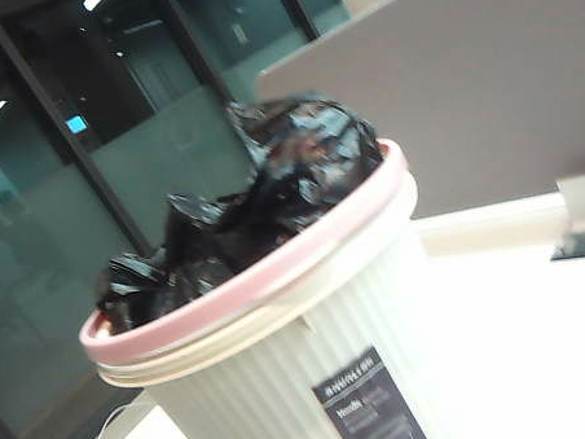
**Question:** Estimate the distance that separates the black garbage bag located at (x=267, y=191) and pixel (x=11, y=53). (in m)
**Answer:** 3.12

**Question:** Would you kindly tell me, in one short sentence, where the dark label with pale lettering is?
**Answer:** The dark label is on the outer side of the bin, below its rim.

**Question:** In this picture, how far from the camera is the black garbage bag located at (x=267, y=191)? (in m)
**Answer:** 0.34

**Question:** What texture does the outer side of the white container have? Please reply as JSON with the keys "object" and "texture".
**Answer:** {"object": "white container", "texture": "vertical ribs"}

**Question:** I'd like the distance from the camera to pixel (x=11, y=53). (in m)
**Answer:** 2.98

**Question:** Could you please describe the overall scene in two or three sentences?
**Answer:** A tilted, slightly blurry view shows a ribbed white bin with a pink rim, with a crumpled black plastic bag bulging out of its top. Behind it are dark glass panels with frames on the left and a grey panel on the right. The bin stands by a bright white surface, and a dark label is stuck to its front.

